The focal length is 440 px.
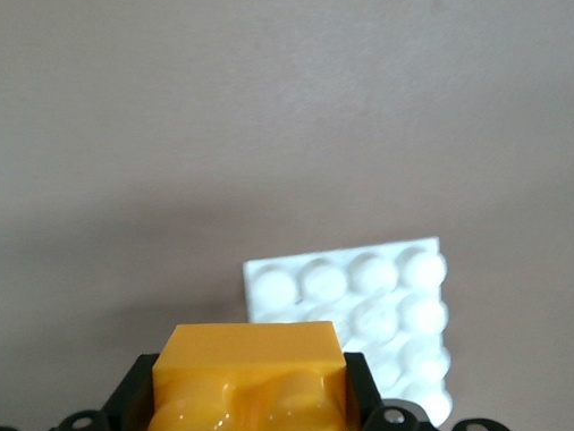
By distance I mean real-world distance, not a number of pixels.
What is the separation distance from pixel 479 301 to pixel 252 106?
0.205 m

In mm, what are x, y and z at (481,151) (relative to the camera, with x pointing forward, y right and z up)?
(292, 129, 43)

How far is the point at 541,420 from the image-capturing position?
333 millimetres

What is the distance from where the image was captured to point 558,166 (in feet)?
0.987

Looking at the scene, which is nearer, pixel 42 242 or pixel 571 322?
pixel 42 242

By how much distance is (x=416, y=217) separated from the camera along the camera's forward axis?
29.4cm

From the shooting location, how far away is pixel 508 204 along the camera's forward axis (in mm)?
301

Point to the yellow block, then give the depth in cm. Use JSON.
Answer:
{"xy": [248, 377], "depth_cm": 13.8}

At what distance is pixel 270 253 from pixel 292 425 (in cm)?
16.5

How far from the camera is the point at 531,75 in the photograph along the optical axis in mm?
288

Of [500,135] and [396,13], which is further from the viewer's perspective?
[500,135]

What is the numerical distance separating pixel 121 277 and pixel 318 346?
0.169 meters

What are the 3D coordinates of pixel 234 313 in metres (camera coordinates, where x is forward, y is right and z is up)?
(0.290, -0.035, -0.064)

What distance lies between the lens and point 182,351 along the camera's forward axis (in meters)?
0.149

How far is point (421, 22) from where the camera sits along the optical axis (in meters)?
0.273

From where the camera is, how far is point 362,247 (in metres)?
0.293

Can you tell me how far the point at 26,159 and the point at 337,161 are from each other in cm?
18.9

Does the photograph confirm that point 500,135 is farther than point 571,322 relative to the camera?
No
